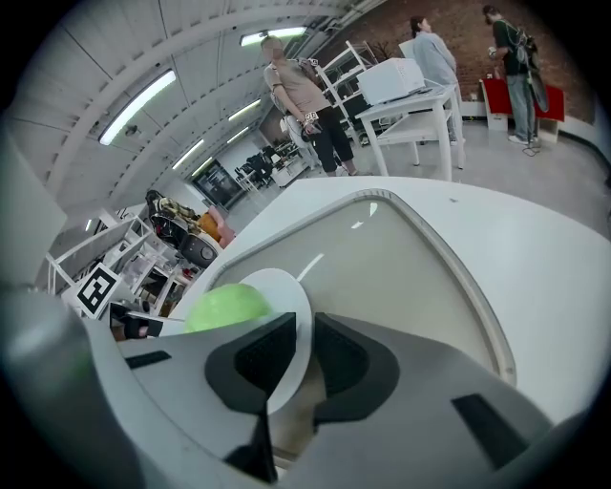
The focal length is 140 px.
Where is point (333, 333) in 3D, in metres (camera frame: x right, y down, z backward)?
(0.017, 0.054, -0.077)

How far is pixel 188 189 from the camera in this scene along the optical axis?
15.132ft

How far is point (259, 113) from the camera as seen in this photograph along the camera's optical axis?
449.7 cm

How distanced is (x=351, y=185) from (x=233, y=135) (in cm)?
673.9

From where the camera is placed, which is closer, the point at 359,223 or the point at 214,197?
the point at 359,223

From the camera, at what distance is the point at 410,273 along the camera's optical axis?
91mm

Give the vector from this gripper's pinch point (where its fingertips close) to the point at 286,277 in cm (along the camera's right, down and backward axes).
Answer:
(-1.0, -1.9, -3.5)

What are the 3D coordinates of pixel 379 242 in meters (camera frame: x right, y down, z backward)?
(0.070, -0.001, -0.126)

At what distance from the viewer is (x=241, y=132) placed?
184.25 inches

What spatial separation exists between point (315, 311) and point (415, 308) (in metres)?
0.078

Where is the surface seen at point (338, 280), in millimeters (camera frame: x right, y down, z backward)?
(30, 33, -125)

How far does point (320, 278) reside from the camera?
137 millimetres

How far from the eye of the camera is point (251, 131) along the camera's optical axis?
190.58 inches

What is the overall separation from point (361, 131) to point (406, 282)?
11.012 ft

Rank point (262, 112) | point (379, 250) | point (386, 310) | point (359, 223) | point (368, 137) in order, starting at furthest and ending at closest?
1. point (262, 112)
2. point (368, 137)
3. point (359, 223)
4. point (379, 250)
5. point (386, 310)

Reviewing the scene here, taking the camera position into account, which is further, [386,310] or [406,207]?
[406,207]

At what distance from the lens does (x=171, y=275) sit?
6.181 feet

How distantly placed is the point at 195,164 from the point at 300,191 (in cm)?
667.9

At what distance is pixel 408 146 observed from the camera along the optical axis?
1.601m

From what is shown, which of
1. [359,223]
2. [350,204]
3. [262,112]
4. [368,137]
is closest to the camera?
[359,223]

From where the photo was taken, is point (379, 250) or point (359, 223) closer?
point (379, 250)

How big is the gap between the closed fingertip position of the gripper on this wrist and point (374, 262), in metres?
0.077

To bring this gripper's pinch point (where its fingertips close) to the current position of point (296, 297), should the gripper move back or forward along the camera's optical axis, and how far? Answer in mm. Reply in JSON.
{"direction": "forward", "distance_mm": 22}

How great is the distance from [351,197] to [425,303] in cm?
15.7

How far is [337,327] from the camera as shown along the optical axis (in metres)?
0.077

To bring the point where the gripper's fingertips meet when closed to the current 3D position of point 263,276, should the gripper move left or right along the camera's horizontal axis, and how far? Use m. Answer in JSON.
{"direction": "left", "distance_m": 0.038}

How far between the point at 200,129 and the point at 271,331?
5428 mm
